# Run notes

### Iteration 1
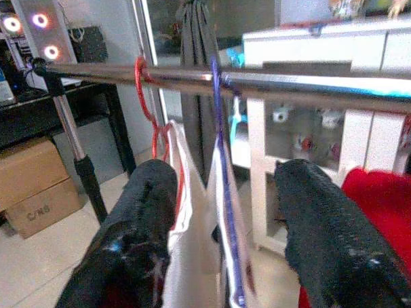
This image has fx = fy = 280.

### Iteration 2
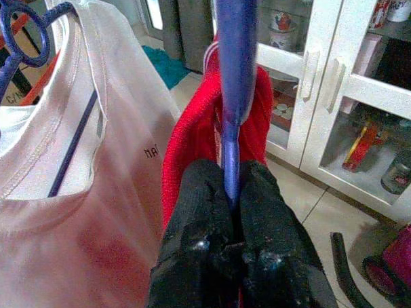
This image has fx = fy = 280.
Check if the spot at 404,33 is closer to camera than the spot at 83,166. no
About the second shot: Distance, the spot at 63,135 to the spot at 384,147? 91.7 centimetres
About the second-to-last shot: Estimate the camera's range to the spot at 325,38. 65.3 centimetres
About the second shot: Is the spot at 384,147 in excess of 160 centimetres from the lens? no
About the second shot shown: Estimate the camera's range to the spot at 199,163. 9.2 centimetres
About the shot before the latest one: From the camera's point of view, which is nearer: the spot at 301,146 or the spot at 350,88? the spot at 350,88
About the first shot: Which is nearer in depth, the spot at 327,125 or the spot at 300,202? the spot at 300,202
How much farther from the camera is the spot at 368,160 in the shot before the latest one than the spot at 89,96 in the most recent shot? 44.8 centimetres
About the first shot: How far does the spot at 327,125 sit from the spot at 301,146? 15.0 centimetres
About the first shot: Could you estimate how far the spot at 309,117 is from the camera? 91.0 centimetres
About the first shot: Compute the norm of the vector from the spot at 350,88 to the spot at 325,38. 61.2 centimetres
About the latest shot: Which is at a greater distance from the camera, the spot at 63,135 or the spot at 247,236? the spot at 63,135
